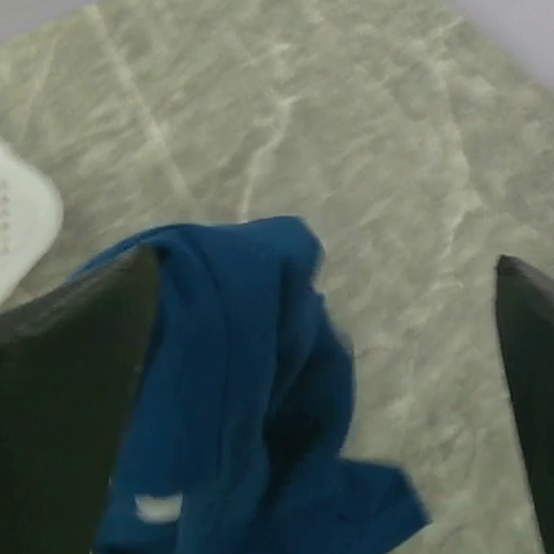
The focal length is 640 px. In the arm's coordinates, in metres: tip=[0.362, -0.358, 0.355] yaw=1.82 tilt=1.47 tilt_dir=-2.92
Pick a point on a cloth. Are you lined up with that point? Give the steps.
Cloth: pixel (284, 517)
Spot straight below the gripper: (216, 490)
Error right in the image ≈ 0.042 m
Error up in the image ≈ -0.016 m
Image right, in the arm's axes = (cos(yaw), sin(yaw)) = (cos(1.82), sin(1.82)) = (-0.247, 0.969)
Image up, in the arm's axes = (-sin(yaw), cos(yaw)) = (-0.969, -0.247)
Move = error right × image right + error up × image up = 0.042 × (-0.247, 0.969) + (-0.016) × (-0.969, -0.247) = (0.005, 0.045) m
Goal = tip + move = (0.362, -0.358) + (0.005, 0.045) = (0.367, -0.313) m
Distance to move = √(0.005² + 0.045²) = 0.045 m
Lined up (within 0.02 m)? 0.045 ≥ 0.02, so no
